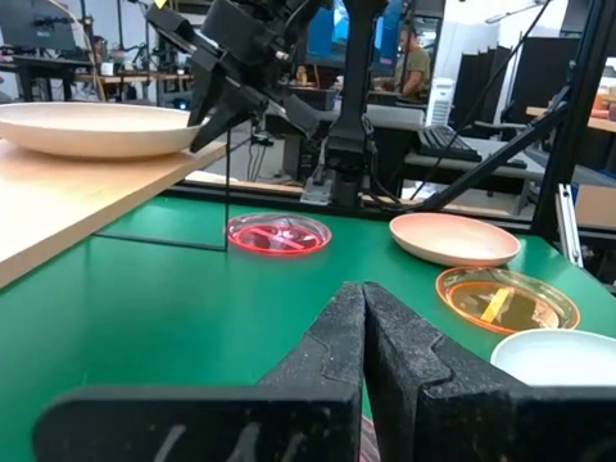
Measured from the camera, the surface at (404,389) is 0.066 meters away.
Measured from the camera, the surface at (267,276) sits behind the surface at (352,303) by 0.423 meters.
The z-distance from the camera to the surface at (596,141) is 2.173 meters.
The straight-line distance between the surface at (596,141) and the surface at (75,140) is 2.566 meters.
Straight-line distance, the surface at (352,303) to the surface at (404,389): 0.028 meters.
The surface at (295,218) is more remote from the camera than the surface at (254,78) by 0.312 meters.
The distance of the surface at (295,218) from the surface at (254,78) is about 0.335 meters.
